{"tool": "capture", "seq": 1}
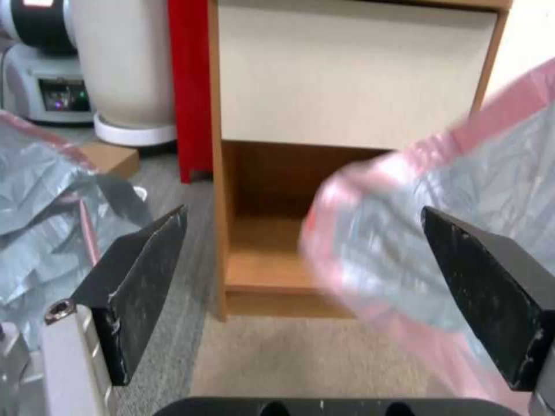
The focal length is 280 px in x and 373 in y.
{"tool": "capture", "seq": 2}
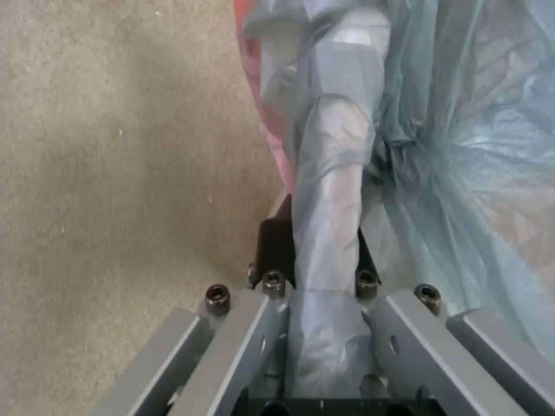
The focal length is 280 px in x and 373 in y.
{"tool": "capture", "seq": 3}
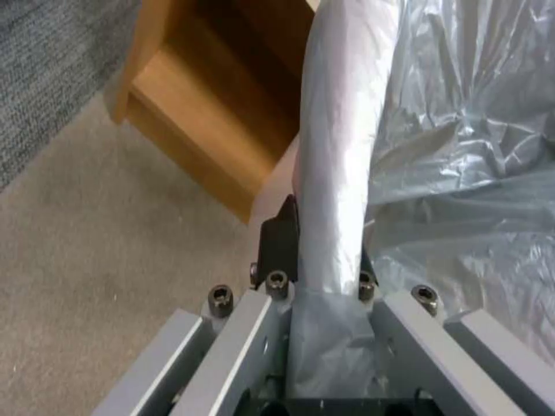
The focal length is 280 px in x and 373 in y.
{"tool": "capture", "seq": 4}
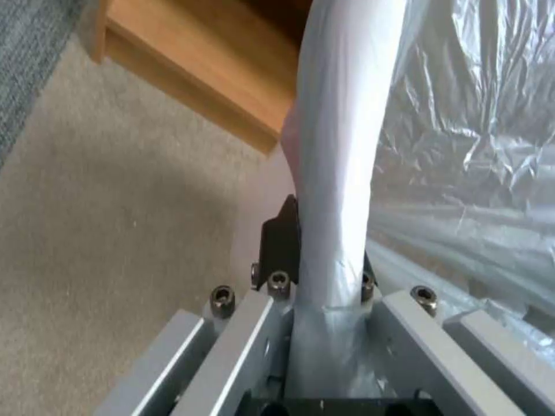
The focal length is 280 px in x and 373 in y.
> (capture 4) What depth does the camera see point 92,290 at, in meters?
0.33
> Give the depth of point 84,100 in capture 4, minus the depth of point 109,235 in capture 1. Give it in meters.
-0.15
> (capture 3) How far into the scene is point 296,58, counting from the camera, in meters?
0.61
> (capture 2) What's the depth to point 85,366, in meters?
0.27
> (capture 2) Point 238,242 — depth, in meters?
0.31
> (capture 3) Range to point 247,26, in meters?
0.58
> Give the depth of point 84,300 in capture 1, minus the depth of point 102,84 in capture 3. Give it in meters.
-0.34
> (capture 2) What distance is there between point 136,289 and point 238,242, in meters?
0.11
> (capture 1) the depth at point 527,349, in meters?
0.07
